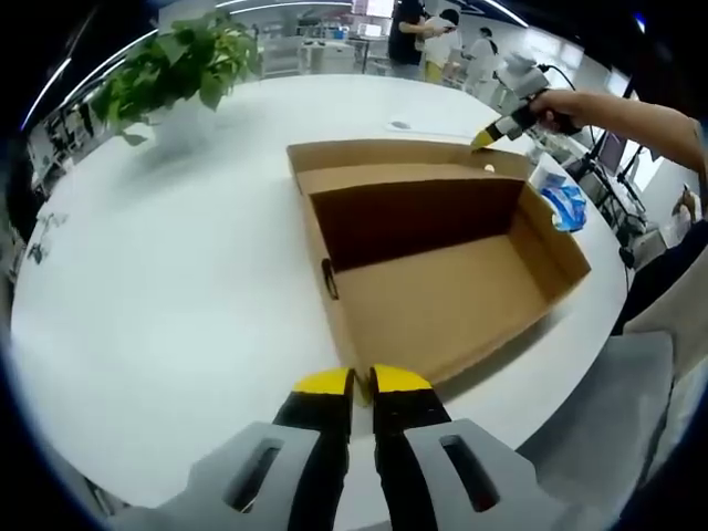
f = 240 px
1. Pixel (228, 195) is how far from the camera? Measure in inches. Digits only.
11.2
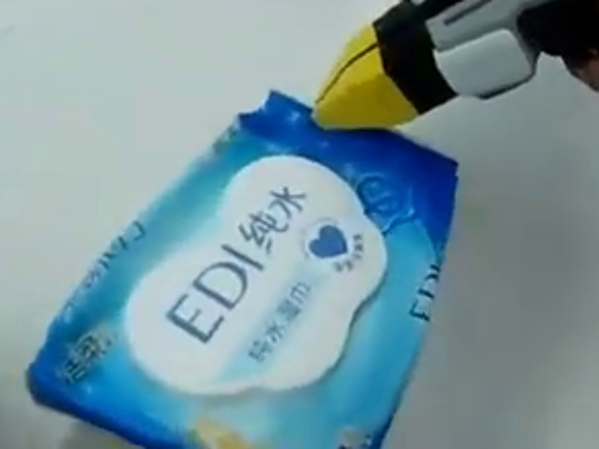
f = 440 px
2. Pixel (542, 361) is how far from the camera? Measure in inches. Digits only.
7.5
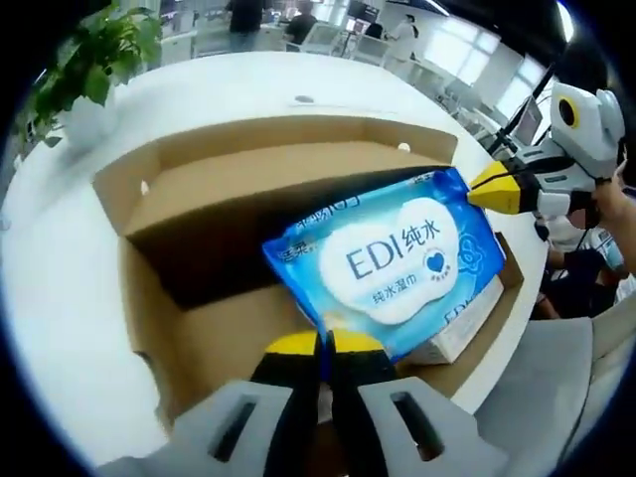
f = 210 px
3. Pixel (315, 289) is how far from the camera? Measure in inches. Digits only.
4.7
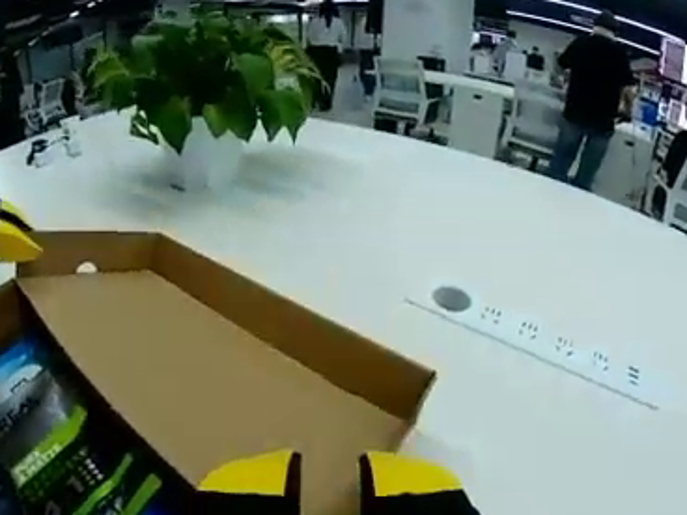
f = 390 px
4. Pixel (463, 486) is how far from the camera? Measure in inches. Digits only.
8.6
